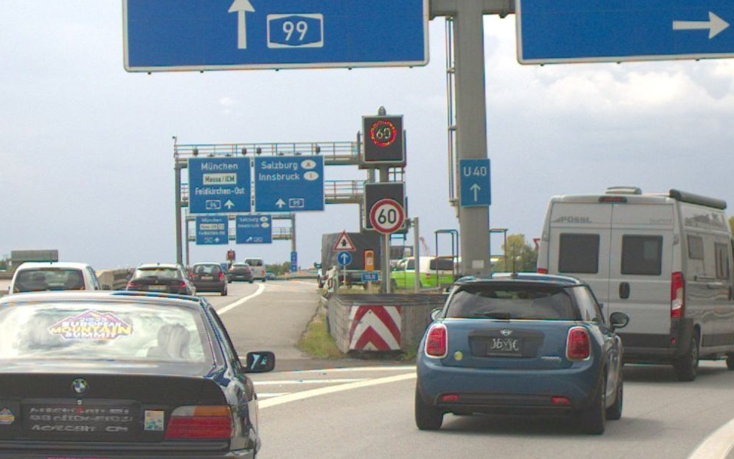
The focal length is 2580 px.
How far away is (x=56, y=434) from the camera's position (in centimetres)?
1174

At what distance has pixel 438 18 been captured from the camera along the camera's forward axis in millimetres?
48784

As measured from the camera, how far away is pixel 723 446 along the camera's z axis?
72.3 feet

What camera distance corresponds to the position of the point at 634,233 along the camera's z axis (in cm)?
3441

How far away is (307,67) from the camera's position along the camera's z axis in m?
48.8

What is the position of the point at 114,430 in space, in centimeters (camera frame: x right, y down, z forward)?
(-119, 95, 1215)

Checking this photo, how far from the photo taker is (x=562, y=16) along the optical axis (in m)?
48.9

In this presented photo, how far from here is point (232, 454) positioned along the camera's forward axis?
39.5 feet

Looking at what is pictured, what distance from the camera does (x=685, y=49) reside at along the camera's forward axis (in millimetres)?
49013

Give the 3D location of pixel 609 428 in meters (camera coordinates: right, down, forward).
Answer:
(2.15, 1.76, 23.01)

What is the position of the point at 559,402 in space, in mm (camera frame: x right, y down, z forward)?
(1695, 1517, 22757)

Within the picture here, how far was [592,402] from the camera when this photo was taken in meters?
22.8
